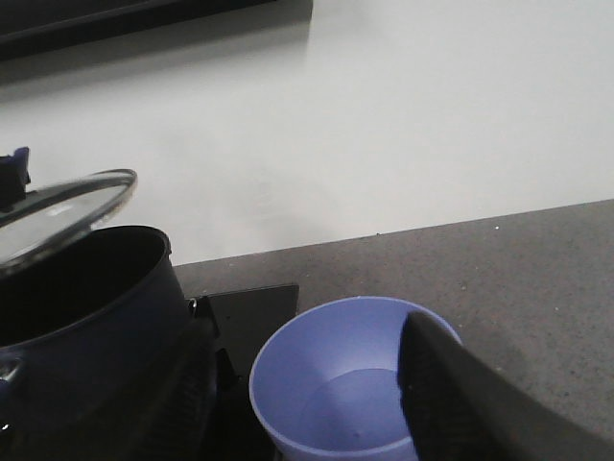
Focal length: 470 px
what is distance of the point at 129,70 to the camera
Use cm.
56.4

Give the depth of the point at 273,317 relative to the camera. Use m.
0.514

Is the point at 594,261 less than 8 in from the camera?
nope

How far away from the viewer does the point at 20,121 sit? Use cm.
60.0

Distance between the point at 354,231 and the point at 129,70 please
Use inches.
13.8

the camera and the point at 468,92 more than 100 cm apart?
nope

